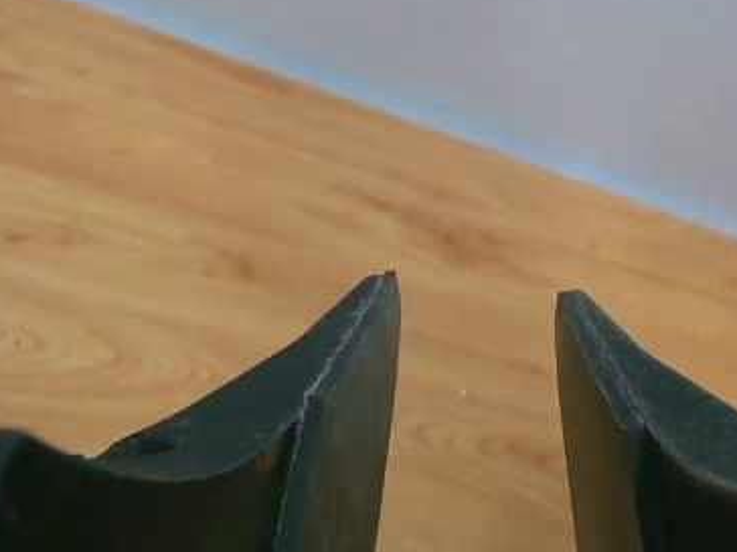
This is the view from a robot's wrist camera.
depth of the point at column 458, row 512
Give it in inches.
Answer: 15 inches
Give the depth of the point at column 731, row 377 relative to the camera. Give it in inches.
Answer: 22 inches
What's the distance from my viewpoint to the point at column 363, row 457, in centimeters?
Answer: 11 centimeters
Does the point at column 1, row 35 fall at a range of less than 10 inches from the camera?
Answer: no
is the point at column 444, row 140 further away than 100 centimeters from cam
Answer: no
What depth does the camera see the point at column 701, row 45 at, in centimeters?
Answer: 64 centimeters
